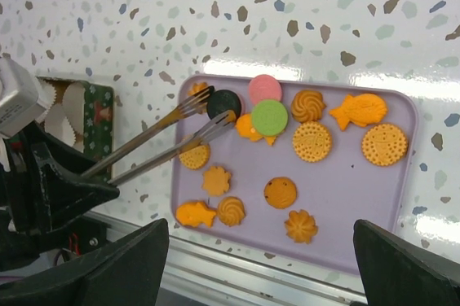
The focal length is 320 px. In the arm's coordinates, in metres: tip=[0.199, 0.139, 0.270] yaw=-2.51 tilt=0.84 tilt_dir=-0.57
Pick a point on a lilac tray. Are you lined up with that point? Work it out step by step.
Lilac tray: pixel (342, 190)
Going straight down, the gripper lands at: (342, 183)
Error right in the image ≈ 0.001 m
Error up in the image ≈ -0.008 m
Image right, in the arm's axes = (cos(yaw), sin(yaw)) = (cos(-2.51), sin(-2.51)) = (-0.807, -0.590)
Image up, in the arm's axes = (-sin(yaw), cos(yaw)) = (0.590, -0.807)
Move = error right · image right + error up · image up = 0.001 · (-0.807, -0.590) + (-0.008) · (0.590, -0.807) = (-0.006, 0.006) m
Goal = tip + move = (0.199, 0.139) + (-0.006, 0.006) = (0.193, 0.145) m
Distance to move = √((-0.006)² + 0.006²) = 0.008 m
Lined up (within 0.02 m)? 0.008 < 0.02, so yes
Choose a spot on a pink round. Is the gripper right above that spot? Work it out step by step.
Pink round: pixel (265, 88)
Going straight down, the gripper lands at: (342, 183)
Error right in the image ≈ -0.091 m
Error up in the image ≈ 0.114 m
Image right, in the arm's axes = (cos(yaw), sin(yaw)) = (cos(-2.51), sin(-2.51)) = (-0.807, -0.590)
Image up, in the arm's axes = (-sin(yaw), cos(yaw)) = (0.590, -0.807)
Move = error right · image right + error up · image up = -0.091 · (-0.807, -0.590) + 0.114 · (0.590, -0.807) = (0.141, -0.038) m
Goal = tip + move = (0.199, 0.139) + (0.141, -0.038) = (0.340, 0.101) m
Distance to move = √(0.141² + (-0.038)²) = 0.146 m
Lined up (within 0.02 m)? 0.146 ≥ 0.02, so no
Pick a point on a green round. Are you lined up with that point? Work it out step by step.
Green round: pixel (268, 114)
Going straight down, the gripper lands at: (342, 183)
Error right in the image ≈ -0.085 m
Error up in the image ≈ 0.082 m
Image right, in the arm's axes = (cos(yaw), sin(yaw)) = (cos(-2.51), sin(-2.51)) = (-0.807, -0.590)
Image up, in the arm's axes = (-sin(yaw), cos(yaw)) = (0.590, -0.807)
Move = error right · image right + error up · image up = -0.085 · (-0.807, -0.590) + 0.082 · (0.590, -0.807) = (0.117, -0.016) m
Goal = tip + move = (0.199, 0.139) + (0.117, -0.016) = (0.316, 0.123) m
Distance to move = √(0.117² + (-0.016)²) = 0.118 m
Lined up (within 0.02 m)? 0.118 ≥ 0.02, so no
